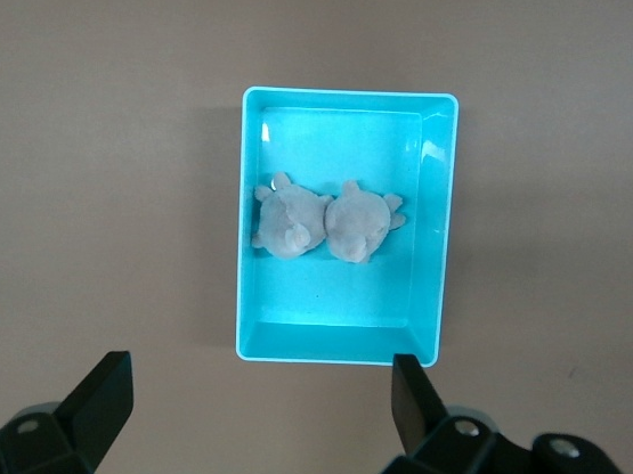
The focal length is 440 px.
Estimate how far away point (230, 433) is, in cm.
64.6
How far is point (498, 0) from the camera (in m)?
0.575
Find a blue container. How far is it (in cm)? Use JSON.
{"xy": [315, 307], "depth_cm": 62.5}
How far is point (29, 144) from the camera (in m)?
0.596
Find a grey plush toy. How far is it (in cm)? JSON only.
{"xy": [360, 218], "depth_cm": 53.7}
